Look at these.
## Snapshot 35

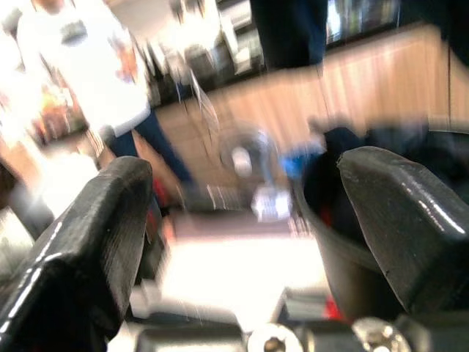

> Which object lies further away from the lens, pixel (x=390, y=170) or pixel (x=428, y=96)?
Pixel (x=428, y=96).
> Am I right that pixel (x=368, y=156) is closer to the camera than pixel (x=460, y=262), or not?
Nope.
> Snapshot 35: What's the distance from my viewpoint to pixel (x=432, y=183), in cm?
6.7 centimeters.
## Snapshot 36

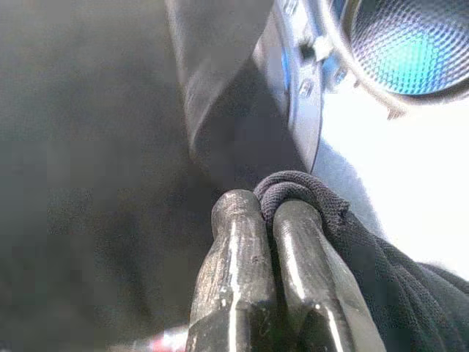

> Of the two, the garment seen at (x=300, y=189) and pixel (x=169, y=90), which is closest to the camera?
The garment seen at (x=300, y=189).
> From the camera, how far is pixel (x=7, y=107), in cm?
17.0 centimeters.
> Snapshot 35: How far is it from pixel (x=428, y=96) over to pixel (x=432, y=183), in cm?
110.1 centimeters.
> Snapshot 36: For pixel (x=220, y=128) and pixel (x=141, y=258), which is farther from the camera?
Pixel (x=141, y=258).
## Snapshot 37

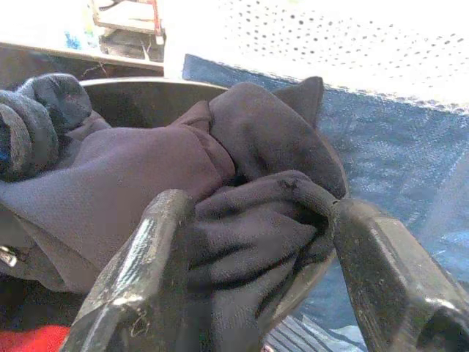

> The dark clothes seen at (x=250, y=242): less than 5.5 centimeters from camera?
Nope.
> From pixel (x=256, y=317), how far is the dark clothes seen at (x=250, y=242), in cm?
2.7 centimeters.
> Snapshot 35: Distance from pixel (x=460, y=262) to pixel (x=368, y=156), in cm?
3.6 centimeters.
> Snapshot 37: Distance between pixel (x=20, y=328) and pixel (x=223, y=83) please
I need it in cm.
24.1 centimeters.
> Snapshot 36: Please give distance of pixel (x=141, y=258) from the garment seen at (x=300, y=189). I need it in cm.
14.3 centimeters.
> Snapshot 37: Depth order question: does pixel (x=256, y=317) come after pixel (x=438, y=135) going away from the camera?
Nope.
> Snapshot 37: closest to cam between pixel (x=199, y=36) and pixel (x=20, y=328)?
Pixel (x=20, y=328).
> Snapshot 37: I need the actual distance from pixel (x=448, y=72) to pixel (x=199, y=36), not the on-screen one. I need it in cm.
20.9 centimeters.
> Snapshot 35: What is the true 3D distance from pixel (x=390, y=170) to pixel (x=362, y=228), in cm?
2.8 centimeters.
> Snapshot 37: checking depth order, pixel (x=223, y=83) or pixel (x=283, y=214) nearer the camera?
Pixel (x=283, y=214).
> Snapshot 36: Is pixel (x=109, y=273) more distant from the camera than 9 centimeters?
Yep.
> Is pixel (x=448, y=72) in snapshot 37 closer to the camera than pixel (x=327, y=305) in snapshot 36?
Nope.
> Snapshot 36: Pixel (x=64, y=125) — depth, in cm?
17.4 centimeters.
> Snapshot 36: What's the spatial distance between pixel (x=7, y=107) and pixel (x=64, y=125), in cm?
3.3 centimeters.
